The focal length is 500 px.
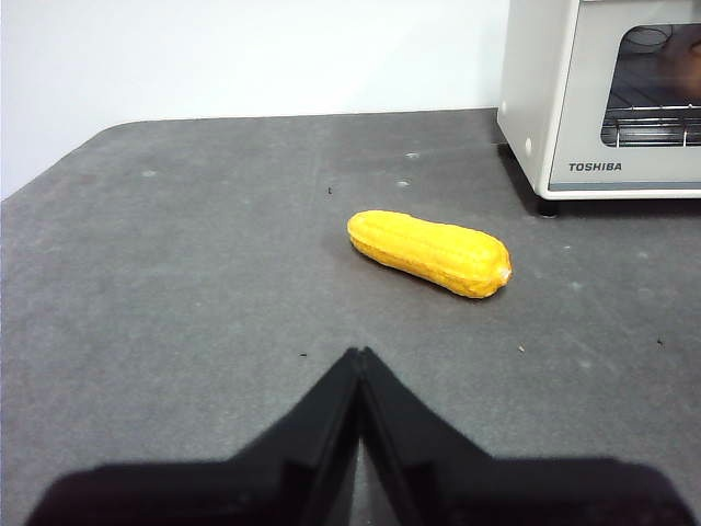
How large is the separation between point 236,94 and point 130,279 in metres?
0.439

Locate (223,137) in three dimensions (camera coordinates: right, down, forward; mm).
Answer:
(-184, -173, 681)

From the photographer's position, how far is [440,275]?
1.123 ft

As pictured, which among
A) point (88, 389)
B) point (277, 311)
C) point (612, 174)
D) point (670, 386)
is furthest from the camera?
point (612, 174)

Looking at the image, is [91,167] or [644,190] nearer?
[644,190]

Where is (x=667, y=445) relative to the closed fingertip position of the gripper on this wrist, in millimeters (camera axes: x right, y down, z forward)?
(151, 60, 122)

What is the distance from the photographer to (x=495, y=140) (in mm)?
617

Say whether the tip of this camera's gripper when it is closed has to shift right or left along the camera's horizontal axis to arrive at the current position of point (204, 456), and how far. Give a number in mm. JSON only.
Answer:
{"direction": "left", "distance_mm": 79}

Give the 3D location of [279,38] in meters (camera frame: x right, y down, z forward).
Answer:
(-0.111, -0.317, 0.703)

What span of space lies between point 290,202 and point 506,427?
12.56 inches

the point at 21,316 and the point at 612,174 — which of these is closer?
the point at 21,316

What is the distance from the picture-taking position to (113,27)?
2.272ft

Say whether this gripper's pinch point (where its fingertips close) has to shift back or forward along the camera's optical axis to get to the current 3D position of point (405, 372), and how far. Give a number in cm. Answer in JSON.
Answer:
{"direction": "forward", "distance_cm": 17.3}

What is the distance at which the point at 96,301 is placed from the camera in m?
0.372

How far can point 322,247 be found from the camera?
1.391ft

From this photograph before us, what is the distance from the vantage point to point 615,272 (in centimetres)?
36.9

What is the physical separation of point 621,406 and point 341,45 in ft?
1.998

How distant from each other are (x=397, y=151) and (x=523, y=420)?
410 mm

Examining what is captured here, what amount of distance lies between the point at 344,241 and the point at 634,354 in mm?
232

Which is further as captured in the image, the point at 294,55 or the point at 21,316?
the point at 294,55

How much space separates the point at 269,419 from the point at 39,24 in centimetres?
70.8

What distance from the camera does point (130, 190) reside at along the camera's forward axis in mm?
545

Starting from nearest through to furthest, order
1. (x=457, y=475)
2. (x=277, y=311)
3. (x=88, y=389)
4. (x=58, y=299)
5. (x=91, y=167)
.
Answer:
(x=457, y=475)
(x=88, y=389)
(x=277, y=311)
(x=58, y=299)
(x=91, y=167)

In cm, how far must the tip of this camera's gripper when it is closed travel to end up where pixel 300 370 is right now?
18.4

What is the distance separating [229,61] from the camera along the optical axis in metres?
0.720

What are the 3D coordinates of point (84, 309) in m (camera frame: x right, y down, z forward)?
(-0.200, 0.033, 0.365)

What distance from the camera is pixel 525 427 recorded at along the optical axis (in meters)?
0.258
